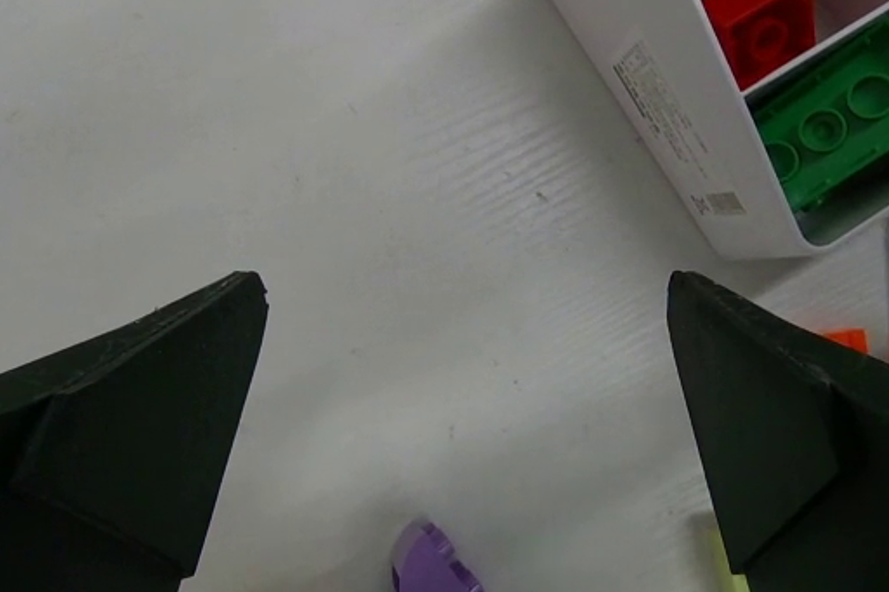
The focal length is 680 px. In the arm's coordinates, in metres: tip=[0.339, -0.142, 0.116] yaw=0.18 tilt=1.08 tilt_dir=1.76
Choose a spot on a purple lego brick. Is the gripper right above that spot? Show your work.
Purple lego brick: at (438, 589)
Going straight down, the gripper lands at: (477, 309)
Gap right in the image ≈ -0.011 m
Gap up in the image ≈ -0.087 m
Image right, in the arm's axes = (cos(yaw), sin(yaw)) = (cos(0.18), sin(0.18)) = (0.984, 0.179)
Image up, in the arm's axes = (-sin(yaw), cos(yaw)) = (-0.179, 0.984)
Move = gap right * image right + gap up * image up = -0.011 * (0.984, 0.179) + (-0.087) * (-0.179, 0.984) = (0.005, -0.088) m
New position = tip + move = (0.339, -0.142) + (0.005, -0.088) = (0.344, -0.230) m
Length of the move = sqrt(0.005^2 + (-0.088)^2) = 0.088 m
Lined up (within 0.02 m)? 0.088 >= 0.02, so no
